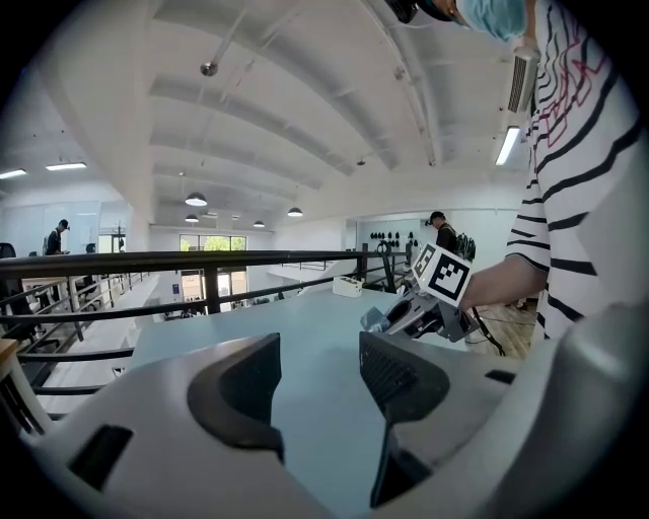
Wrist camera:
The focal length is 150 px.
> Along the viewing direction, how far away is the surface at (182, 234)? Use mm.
4603 millimetres from the camera.
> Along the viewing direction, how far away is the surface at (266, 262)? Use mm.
806 millimetres from the camera.
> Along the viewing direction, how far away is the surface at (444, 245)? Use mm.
1559 millimetres from the camera.
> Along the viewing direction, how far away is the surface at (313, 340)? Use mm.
443 millimetres from the camera.
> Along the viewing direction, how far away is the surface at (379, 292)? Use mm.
993 millimetres from the camera.
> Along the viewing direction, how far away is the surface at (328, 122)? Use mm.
2717 millimetres from the camera.
